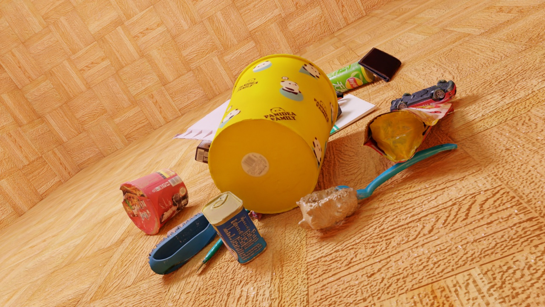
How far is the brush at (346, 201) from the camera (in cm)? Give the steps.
Edges: (298, 206), (457, 145)
Physical size across the view ≈ 24.3 cm
Size in the image = √((457 − 298)² + (206 − 145)²) = 170 px
Focal length ≈ 390 px
Depth = focal length × physical size / size in the image = 390 × 24.3 / 170 = 55.7 cm
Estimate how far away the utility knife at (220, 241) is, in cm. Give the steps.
Edges: (247, 209), (196, 271)
Physical size across the view ≈ 14.0 cm
Size in the image = √((247 − 196)² + (271 − 209)²) = 80 px
Depth = focal length × physical size / size in the image = 390 × 14.0 / 80 = 68.2 cm
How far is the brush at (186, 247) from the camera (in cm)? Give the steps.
Edges: (151, 269), (208, 221)
Physical size across the view ≈ 13.0 cm
Size in the image = √((208 − 151)² + (269 − 221)²) = 75 px
Depth = focal length × physical size / size in the image = 390 × 13.0 / 75 = 67.6 cm
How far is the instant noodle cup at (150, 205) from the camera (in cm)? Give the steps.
Edges: (126, 212), (187, 191)
Physical size across the view ≈ 15.4 cm
Size in the image = √((187 − 126)² + (212 − 191)²) = 65 px
Depth = focal length × physical size / size in the image = 390 × 15.4 / 65 = 92.4 cm
